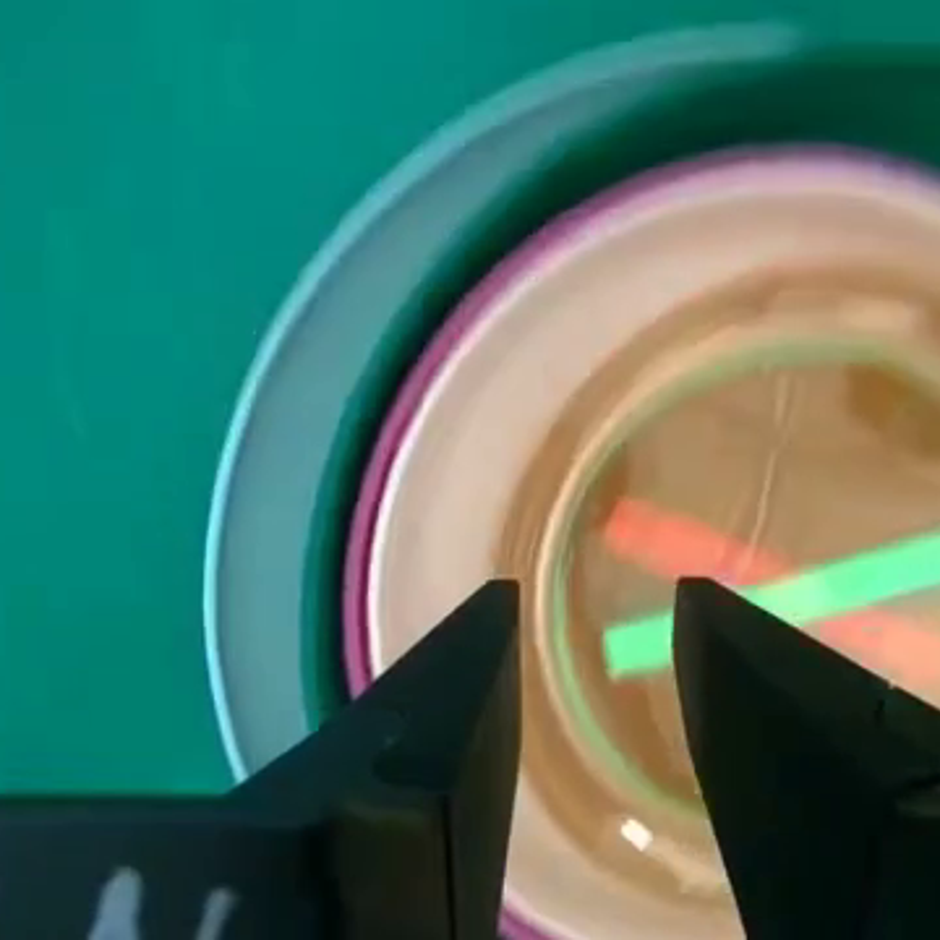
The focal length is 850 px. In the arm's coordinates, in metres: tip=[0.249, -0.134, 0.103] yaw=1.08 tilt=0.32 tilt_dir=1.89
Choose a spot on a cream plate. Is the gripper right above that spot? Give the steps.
Cream plate: at (453, 497)
Spot straight below the gripper: (485, 527)
Offset right in the image ≈ -0.007 m
Offset up in the image ≈ 0.007 m
Image right, in the arm's axes = (cos(yaw), sin(yaw)) = (cos(1.08), sin(1.08)) = (0.471, 0.882)
Image up, in the arm's axes = (-sin(yaw), cos(yaw)) = (-0.882, 0.471)
Move = offset right × image right + offset up × image up = -0.007 × (0.471, 0.882) + 0.007 × (-0.882, 0.471) = (-0.009, -0.003) m
Target = tip + move = (0.249, -0.134) + (-0.009, -0.003) = (0.240, -0.137) m
Distance to move = √((-0.009)² + (-0.003)²) = 0.009 m
Lined up (within 0.02 m)? 0.009 < 0.02, so yes
